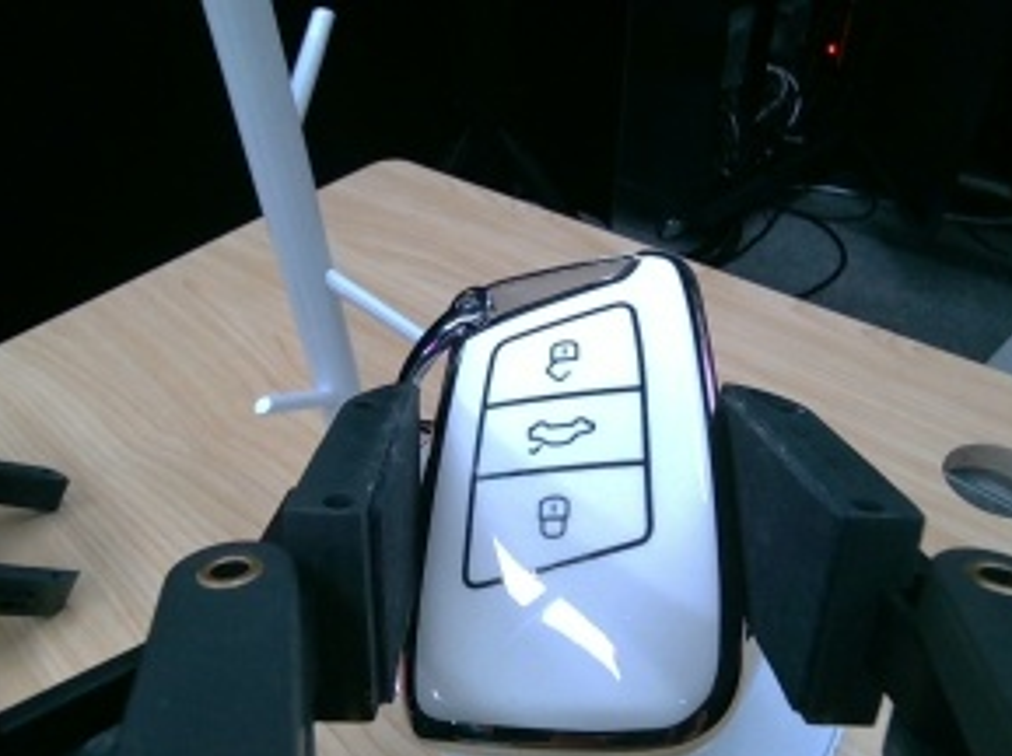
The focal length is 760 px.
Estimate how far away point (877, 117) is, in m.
1.578
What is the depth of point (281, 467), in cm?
40.6
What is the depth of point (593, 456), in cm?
10.2
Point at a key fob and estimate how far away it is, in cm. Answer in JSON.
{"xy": [572, 652], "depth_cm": 8.9}
